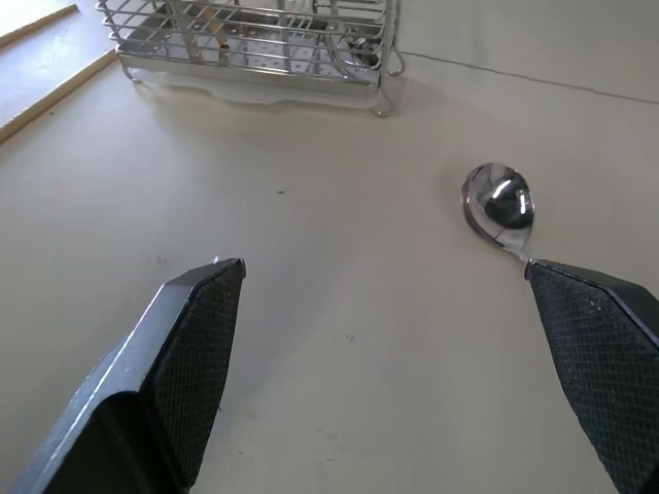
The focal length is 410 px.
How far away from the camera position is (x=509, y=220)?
224 mm

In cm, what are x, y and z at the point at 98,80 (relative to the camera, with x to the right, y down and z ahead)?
(-19.2, -14.1, 34.2)

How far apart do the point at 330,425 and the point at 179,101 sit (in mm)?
269

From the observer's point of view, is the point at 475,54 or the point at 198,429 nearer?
the point at 198,429

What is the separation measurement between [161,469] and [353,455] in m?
0.112

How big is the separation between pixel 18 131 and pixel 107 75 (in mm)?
87

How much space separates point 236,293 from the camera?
0.098 m

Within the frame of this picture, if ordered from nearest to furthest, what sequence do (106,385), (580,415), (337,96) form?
(106,385) < (580,415) < (337,96)

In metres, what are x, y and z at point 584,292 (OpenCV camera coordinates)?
(0.052, 0.009, 0.080)

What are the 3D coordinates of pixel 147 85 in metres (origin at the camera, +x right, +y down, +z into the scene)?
(-0.147, -0.133, 0.334)

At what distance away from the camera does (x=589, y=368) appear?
0.255 ft

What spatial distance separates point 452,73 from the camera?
1.078 ft

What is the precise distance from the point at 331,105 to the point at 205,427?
0.256 meters

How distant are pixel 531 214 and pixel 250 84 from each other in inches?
8.88

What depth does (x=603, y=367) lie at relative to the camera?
74 mm

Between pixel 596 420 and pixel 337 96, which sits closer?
pixel 596 420

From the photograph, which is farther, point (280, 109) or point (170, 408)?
point (280, 109)

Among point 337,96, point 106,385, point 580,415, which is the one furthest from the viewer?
point 337,96

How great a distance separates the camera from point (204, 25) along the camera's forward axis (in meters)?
0.323

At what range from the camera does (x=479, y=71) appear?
0.331 metres

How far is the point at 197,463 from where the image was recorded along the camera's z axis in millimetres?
70

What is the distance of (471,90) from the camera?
31.4 cm

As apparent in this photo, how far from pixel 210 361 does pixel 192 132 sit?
0.254 meters
